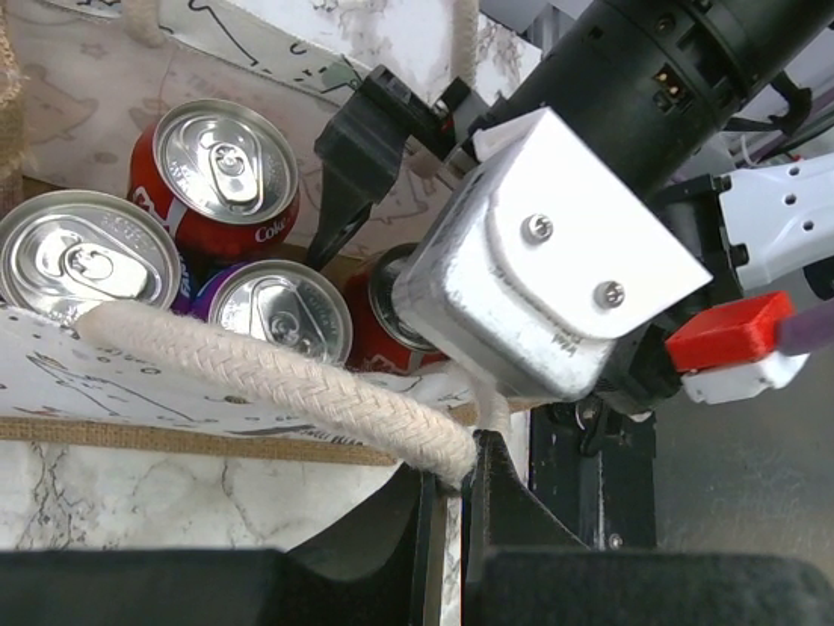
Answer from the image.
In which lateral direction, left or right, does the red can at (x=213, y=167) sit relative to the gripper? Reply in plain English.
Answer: With respect to the fingers, the red can at (x=213, y=167) is located on the left.
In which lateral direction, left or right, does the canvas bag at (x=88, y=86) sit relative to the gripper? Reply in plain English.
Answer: With respect to the fingers, the canvas bag at (x=88, y=86) is located on the left.
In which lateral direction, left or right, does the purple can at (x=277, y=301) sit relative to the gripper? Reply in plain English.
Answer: With respect to the fingers, the purple can at (x=277, y=301) is located on the left.
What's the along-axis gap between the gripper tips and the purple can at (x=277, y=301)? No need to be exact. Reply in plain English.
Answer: Depth-wise, along the approach, the purple can at (x=277, y=301) lies in front of the fingers by 9cm.
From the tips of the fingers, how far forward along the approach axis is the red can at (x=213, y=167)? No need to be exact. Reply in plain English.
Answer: The gripper's remaining advance to be level with the red can at (x=213, y=167) is 13cm.
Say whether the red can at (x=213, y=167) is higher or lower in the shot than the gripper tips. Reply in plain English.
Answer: The red can at (x=213, y=167) is higher in the shot.
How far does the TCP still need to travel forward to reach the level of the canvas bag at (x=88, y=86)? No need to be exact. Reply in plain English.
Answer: Depth-wise, along the approach, the canvas bag at (x=88, y=86) lies in front of the fingers by 16cm.
